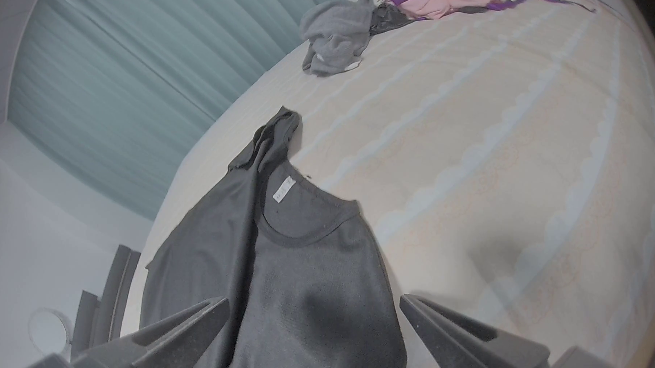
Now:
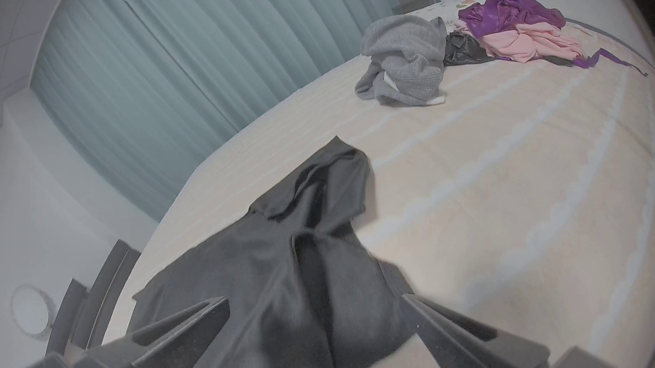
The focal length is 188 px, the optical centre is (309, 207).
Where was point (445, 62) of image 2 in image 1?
[371, 32]
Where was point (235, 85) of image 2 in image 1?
[207, 77]
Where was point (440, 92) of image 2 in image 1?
[356, 59]
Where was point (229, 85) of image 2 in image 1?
[201, 78]
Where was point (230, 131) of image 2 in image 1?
[208, 121]
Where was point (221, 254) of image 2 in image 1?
[211, 202]
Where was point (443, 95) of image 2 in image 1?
[359, 60]
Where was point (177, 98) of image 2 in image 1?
[153, 99]
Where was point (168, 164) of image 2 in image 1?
[154, 163]
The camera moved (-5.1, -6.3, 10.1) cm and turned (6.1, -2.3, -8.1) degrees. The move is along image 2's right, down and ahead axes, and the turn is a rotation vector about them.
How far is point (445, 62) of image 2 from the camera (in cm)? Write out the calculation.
Same point in image 1: (371, 32)
Lens distortion: too large to triangulate
Depth ~ 25.4 cm
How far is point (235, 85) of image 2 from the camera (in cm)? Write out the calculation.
Same point in image 1: (207, 77)
Lens distortion: too large to triangulate
Depth ~ 116.4 cm
